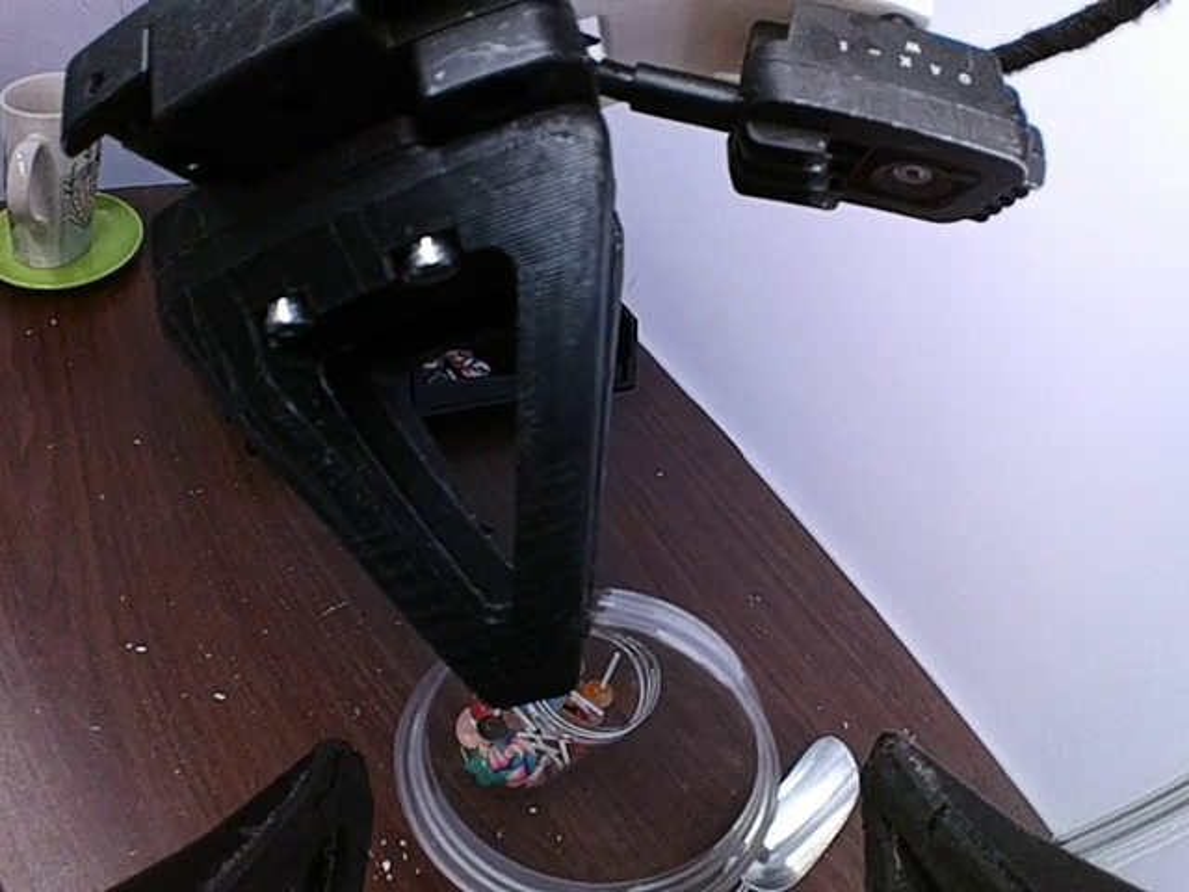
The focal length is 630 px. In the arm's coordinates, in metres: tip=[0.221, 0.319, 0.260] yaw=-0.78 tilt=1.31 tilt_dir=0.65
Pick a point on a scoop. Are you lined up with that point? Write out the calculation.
Scoop: pixel (820, 790)
Going straight down, the gripper lands: below the image
Offset right in the image ≈ 0.251 m
Offset up in the image ≈ 0.081 m
Image right, in the arm's axes = (cos(yaw), sin(yaw)) = (cos(-0.78), sin(-0.78)) = (0.711, -0.703)
Image up, in the arm's axes = (-sin(yaw), cos(yaw)) = (0.703, 0.711)
Move = offset right × image right + offset up × image up = 0.251 × (0.711, -0.703) + 0.081 × (0.703, 0.711) = (0.235, -0.119) m
Target = tip + move = (0.221, 0.319) + (0.235, -0.119) = (0.456, 0.200) m
Length of the move = √(0.235² + (-0.119)²) = 0.263 m
Lined up (within 0.02 m)? 0.263 ≥ 0.02, so no
